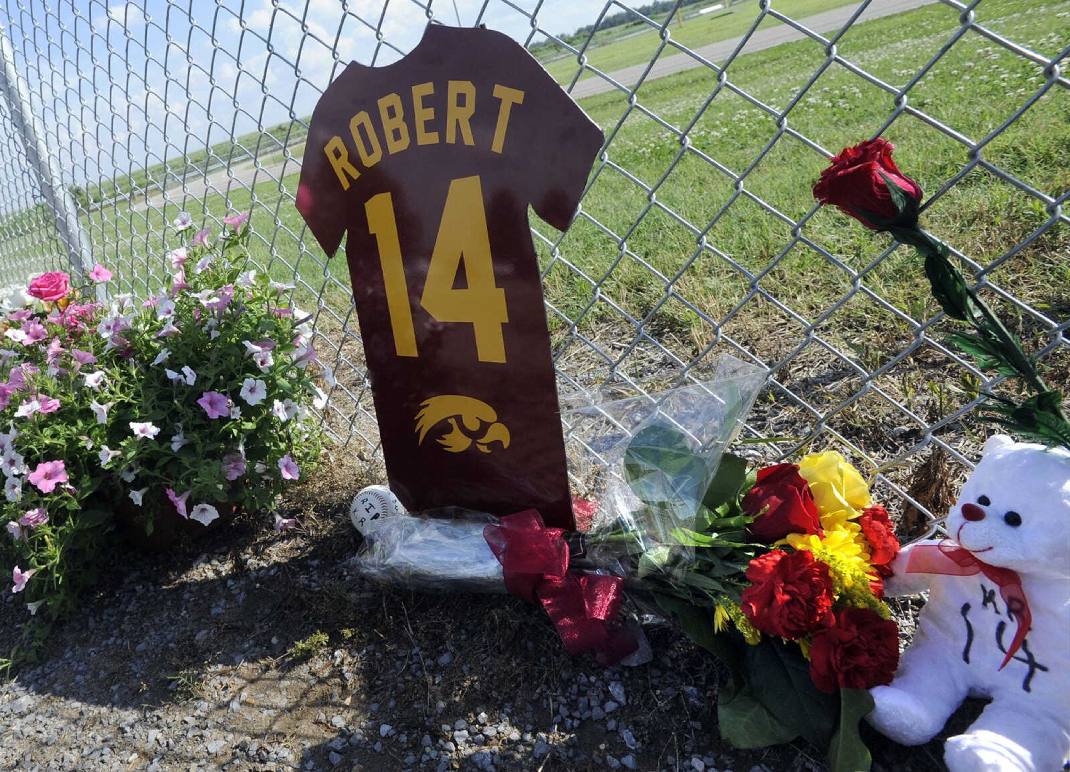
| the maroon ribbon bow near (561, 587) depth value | 106.2 cm |
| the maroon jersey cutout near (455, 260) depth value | 105.2 cm |
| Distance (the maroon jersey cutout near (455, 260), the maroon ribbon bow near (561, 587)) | 38.4 cm |
